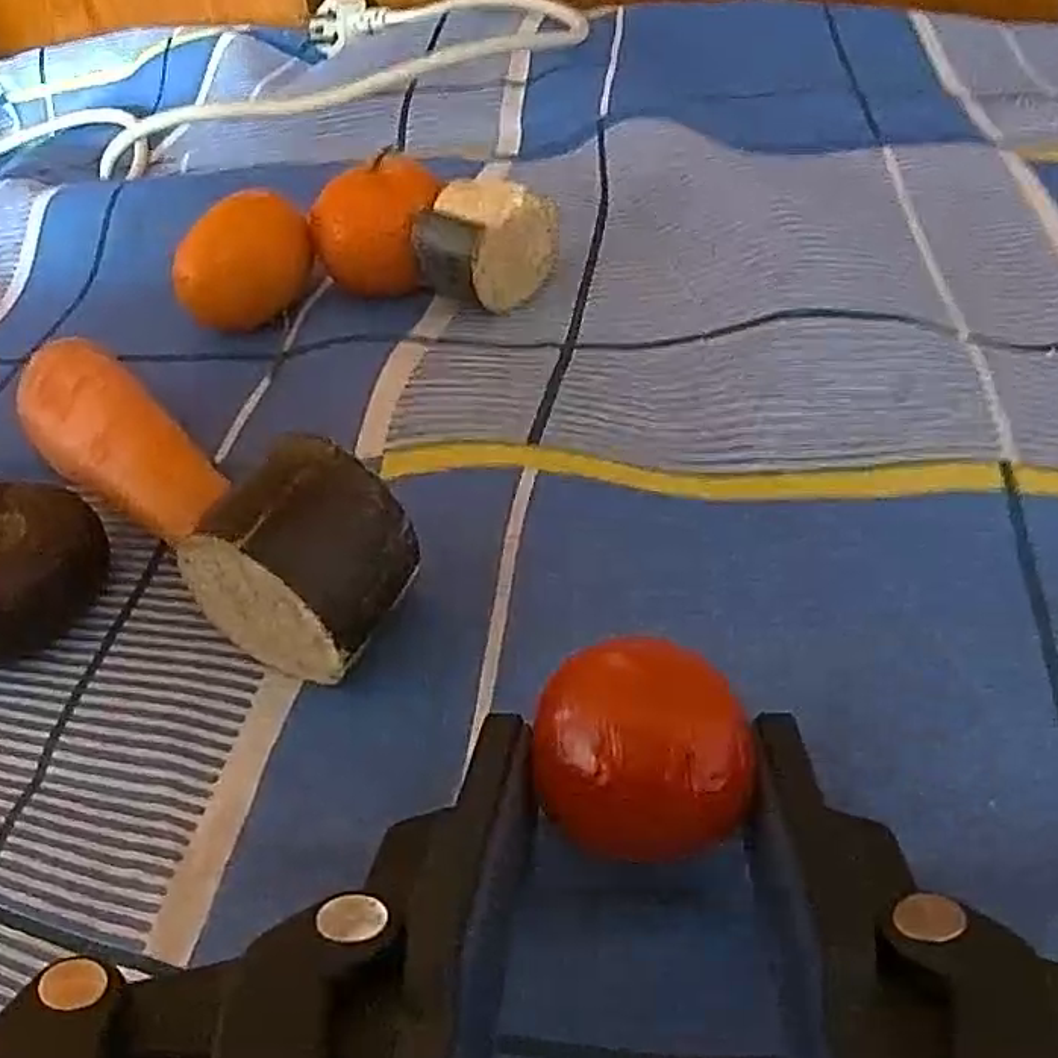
Prompt: Which way would a fan aimed from the dark round beet at the red tomato at x=646, y=749 push the air, left or right as seen by the camera?
1. left
2. right
Response: 2

Prompt: In an unaltered print of this photo, which half, left or right, should you tell a friend to check for the dark round beet?
1. right
2. left
Response: 2

Prompt: If a depth image from this camera shows near things brighter, would the red tomato at x=646, y=749 appear brighter than the carrot?
1. yes
2. no
Response: 1

Prompt: Swinging the camera left or right: which one points it more away from the carrot?
1. right
2. left
Response: 1

Prompt: For someone standing in front of the camera and facing it, is the carrot to their right or left?
1. right
2. left
Response: 1

Prompt: Which fits the blank to make this false, closer to or farther from: 'the red tomato at x=646, y=749 is ___ the camera than the carrot'?
1. farther from
2. closer to
Response: 1

